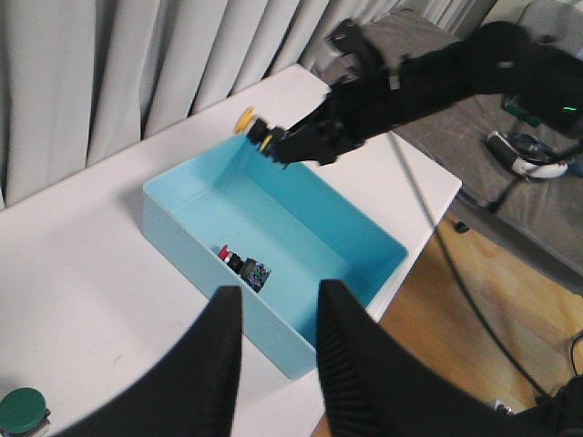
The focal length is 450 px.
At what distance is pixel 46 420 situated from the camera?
448 millimetres

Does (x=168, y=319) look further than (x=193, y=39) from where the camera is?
No

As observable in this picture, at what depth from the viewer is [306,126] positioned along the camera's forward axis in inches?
17.99

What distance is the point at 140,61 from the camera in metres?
0.56

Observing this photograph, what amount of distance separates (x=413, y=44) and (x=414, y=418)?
1431mm

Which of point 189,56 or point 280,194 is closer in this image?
point 189,56

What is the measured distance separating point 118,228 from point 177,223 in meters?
0.13

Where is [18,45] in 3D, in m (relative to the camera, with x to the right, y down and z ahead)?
(-0.257, -0.145, 0.424)

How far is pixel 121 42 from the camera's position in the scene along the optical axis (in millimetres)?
531

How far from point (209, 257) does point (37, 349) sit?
0.21 metres

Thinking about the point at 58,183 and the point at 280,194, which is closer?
the point at 58,183

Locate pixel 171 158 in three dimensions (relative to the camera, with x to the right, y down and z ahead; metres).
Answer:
(-0.199, -0.066, 0.743)

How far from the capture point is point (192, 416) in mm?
59

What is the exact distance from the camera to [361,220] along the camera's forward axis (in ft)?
2.23

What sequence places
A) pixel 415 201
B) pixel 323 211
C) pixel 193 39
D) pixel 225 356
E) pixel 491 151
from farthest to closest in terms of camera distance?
pixel 491 151 > pixel 415 201 > pixel 323 211 > pixel 193 39 > pixel 225 356

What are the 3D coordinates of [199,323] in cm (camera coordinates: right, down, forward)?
(-1.8, 2.5, 8.8)

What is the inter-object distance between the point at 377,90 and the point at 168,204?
1.180 ft

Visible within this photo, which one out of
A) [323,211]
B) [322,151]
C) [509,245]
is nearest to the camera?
[322,151]

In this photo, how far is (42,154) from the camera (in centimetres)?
56.0

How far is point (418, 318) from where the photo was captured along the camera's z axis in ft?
5.55

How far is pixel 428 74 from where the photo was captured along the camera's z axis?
389 millimetres

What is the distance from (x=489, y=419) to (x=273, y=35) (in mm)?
864

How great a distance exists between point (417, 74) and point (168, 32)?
389mm
